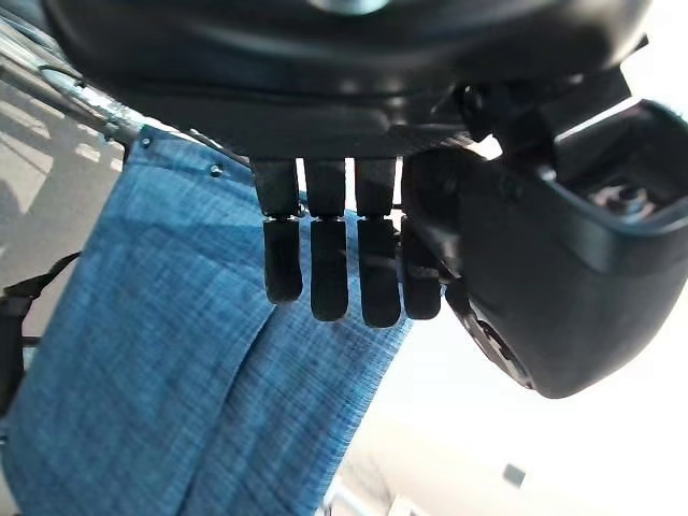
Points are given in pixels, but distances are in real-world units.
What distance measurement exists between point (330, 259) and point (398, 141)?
0.076 meters

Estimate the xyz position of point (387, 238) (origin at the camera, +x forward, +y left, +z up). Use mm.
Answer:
(143, -12, 14)

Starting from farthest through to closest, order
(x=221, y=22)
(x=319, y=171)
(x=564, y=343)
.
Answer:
1. (x=319, y=171)
2. (x=564, y=343)
3. (x=221, y=22)

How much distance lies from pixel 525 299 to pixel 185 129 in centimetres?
7.9

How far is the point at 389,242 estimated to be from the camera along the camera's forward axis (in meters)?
0.143

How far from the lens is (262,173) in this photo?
0.129 metres

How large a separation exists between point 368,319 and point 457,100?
9.8cm

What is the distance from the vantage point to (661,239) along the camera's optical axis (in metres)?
0.046

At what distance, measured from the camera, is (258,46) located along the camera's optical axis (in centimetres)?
4.4

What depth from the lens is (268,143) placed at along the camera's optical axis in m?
0.078

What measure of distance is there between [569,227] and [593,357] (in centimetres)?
3.2

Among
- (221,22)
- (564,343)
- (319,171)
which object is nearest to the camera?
(221,22)

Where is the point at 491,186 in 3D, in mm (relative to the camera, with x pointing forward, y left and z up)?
(66, -27, 17)

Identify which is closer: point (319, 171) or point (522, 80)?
point (522, 80)

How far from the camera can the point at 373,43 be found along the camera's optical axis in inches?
1.75

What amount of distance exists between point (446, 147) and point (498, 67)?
0.033m

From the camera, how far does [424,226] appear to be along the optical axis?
93 millimetres

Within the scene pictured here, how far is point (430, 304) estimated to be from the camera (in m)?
0.143

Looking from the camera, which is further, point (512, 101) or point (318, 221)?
point (318, 221)

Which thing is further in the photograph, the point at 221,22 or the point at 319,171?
the point at 319,171

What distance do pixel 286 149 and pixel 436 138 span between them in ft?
0.125

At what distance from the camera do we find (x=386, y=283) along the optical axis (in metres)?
0.144

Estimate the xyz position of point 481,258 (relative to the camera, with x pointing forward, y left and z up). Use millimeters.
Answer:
(78, -29, 3)
